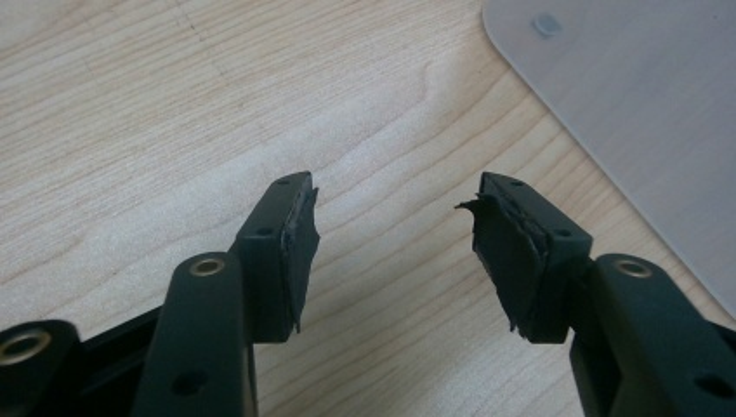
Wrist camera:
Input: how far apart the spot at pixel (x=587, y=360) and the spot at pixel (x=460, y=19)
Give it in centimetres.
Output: 14.1 cm.
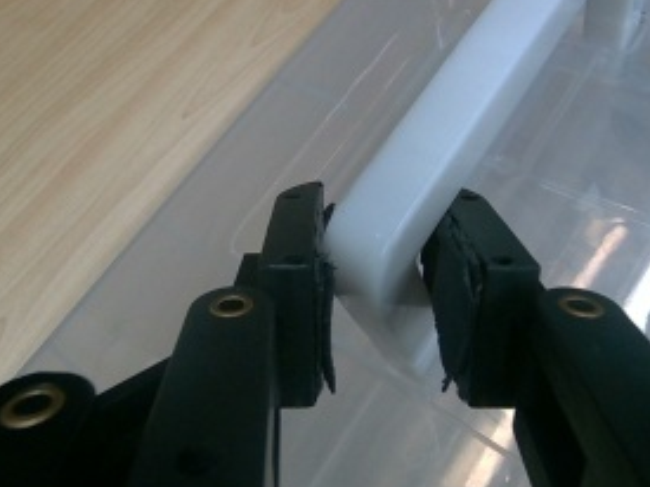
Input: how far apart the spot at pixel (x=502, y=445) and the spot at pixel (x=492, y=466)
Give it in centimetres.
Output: 1.4 cm.
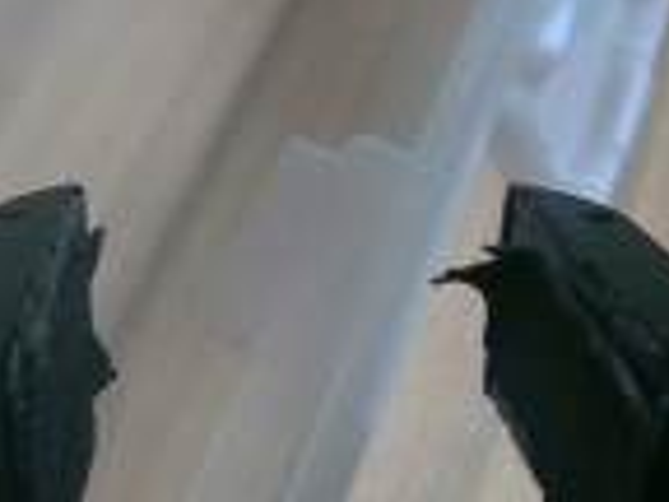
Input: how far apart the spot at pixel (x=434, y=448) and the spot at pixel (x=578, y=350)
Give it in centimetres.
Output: 14.6 cm.
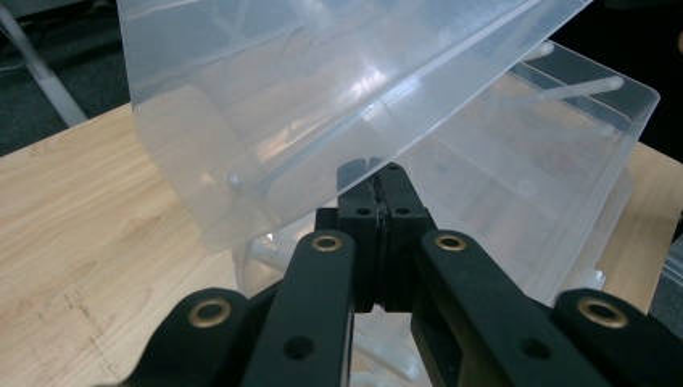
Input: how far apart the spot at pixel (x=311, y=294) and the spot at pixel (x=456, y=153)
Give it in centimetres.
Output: 39.5 cm.
